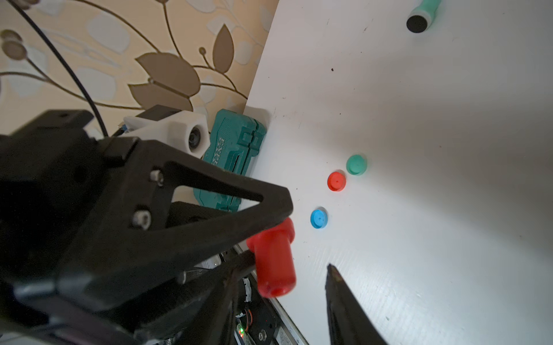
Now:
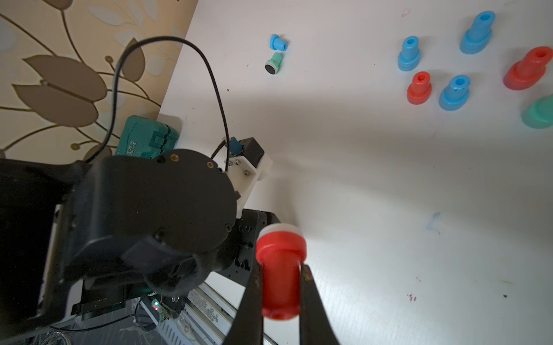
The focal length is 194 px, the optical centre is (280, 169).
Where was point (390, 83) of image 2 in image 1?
out of view
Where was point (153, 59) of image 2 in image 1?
[241, 46]
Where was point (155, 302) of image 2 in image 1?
[240, 327]
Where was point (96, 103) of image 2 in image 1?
[191, 99]
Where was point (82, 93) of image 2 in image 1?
[180, 89]
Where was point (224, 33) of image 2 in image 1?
out of view
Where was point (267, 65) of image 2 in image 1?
[413, 18]
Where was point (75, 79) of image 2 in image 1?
[175, 74]
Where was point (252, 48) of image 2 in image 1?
[377, 1]
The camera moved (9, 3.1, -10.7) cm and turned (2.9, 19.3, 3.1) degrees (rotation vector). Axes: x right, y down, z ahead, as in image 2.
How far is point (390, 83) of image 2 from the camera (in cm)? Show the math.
In image 1: out of view, so can't triangulate
Depth ~ 27.8 cm
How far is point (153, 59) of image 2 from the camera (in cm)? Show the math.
In image 1: (241, 46)
Lens distortion: small, but non-square pixels can throw off triangulation
Depth ~ 60.1 cm
